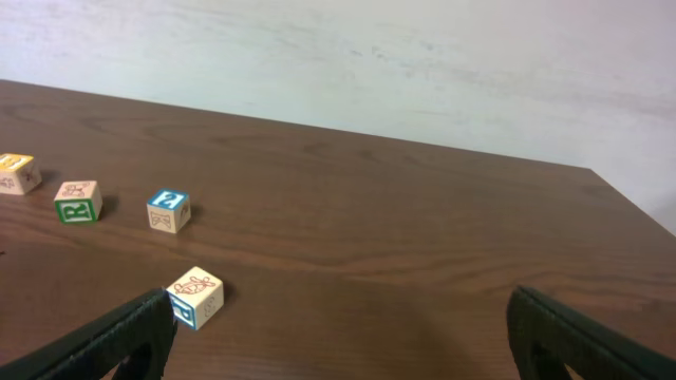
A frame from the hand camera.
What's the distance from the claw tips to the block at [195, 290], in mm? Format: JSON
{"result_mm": 198}
